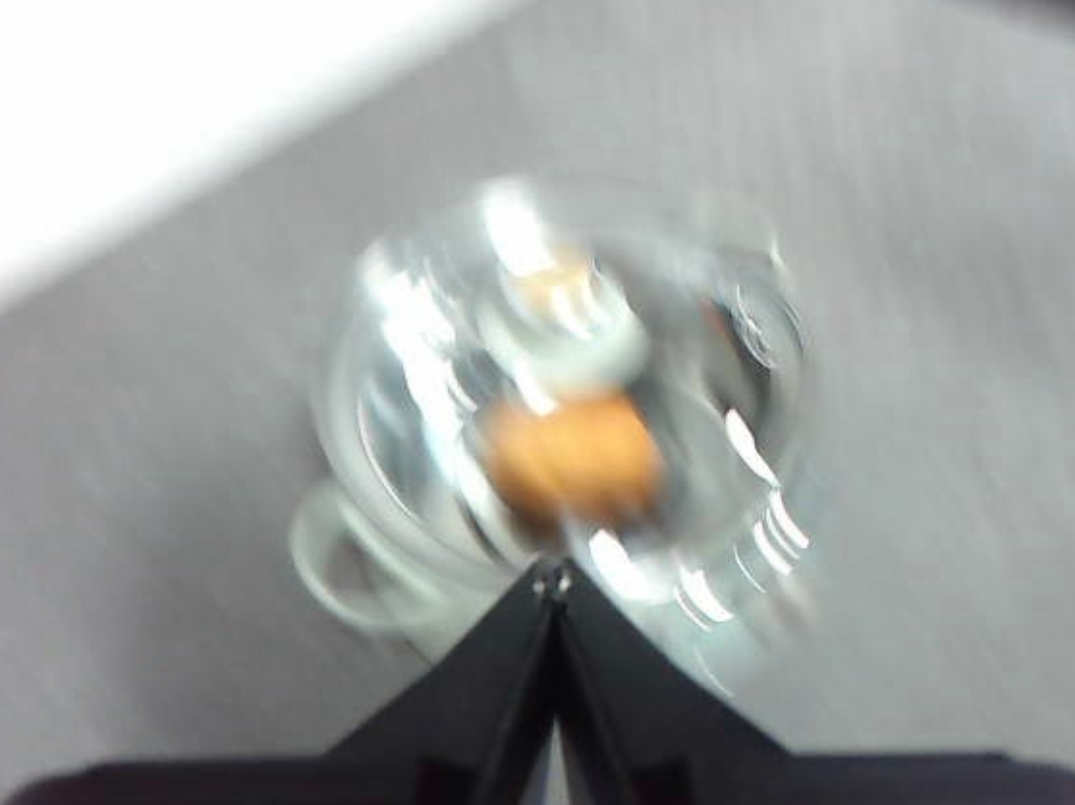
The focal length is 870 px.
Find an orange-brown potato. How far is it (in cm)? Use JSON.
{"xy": [568, 454], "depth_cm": 44.2}
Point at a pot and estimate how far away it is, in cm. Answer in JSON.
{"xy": [556, 410], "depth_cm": 43.4}
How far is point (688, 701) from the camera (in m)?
0.09
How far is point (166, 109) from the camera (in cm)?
72.2
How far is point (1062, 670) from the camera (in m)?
0.46
